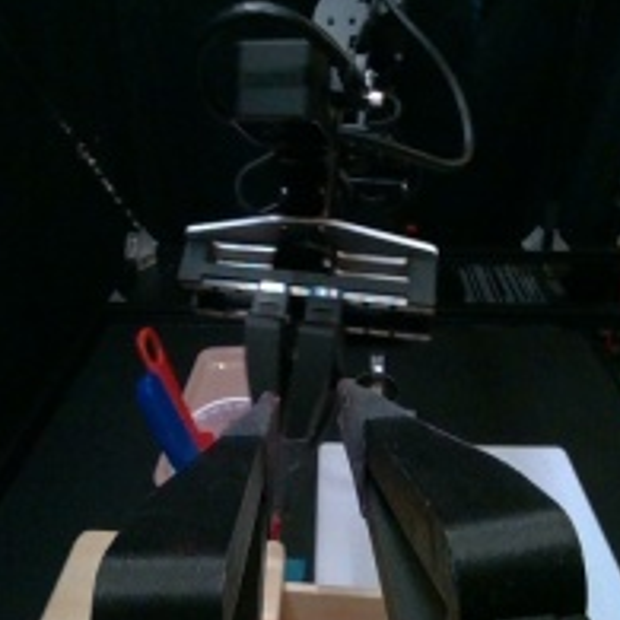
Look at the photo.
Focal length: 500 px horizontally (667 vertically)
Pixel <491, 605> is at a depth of 70 millimeters.
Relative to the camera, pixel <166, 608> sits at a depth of 68 millimeters.
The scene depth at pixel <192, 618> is 68 millimeters.
